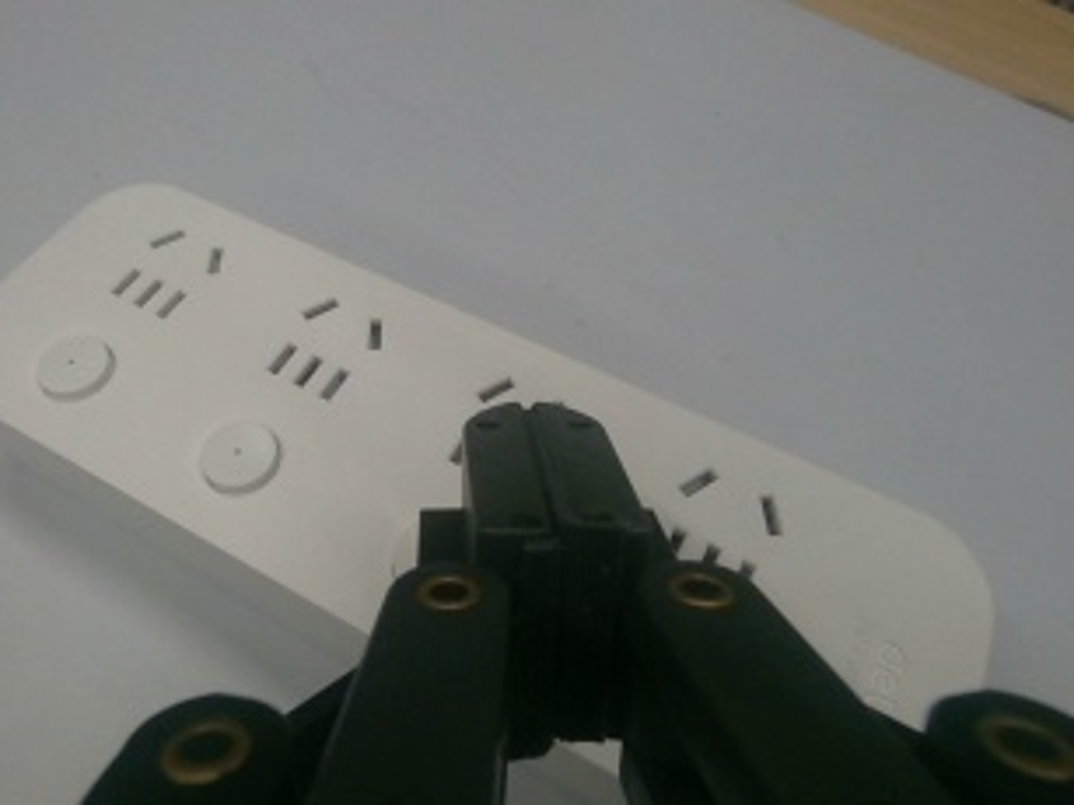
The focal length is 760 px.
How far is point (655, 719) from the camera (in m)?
0.067
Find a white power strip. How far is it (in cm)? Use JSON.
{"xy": [218, 372], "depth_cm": 15.2}
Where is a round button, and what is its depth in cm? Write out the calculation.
Pixel: (239, 449)
Edge pixels: (201, 456), (278, 456)
Span in the image = 278 - 201 = 77 px
Actual span ≈ 1.4 cm
Distance from the camera = focal length · actual span / span in the image = 760 · 1.4 / 77 = 13.8 cm
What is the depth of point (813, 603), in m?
0.127
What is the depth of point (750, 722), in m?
0.054
